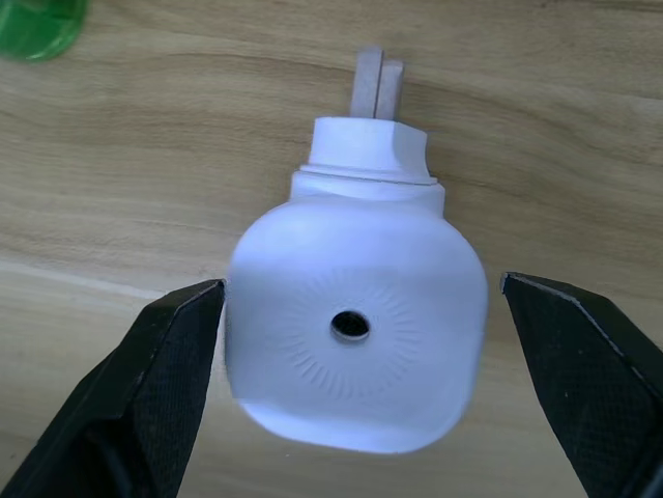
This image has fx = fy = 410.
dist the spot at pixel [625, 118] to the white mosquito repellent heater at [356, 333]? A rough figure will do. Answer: About 95 millimeters.
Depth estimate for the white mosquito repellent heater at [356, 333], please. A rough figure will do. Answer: About 87 millimeters.
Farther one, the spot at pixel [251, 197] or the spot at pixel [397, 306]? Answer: The spot at pixel [251, 197].
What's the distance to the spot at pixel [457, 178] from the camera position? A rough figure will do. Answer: About 113 millimeters.
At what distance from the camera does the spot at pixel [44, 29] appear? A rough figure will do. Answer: About 110 millimeters.
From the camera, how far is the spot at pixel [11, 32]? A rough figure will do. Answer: About 107 millimeters.
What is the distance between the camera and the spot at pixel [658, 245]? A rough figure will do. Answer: About 113 millimeters.
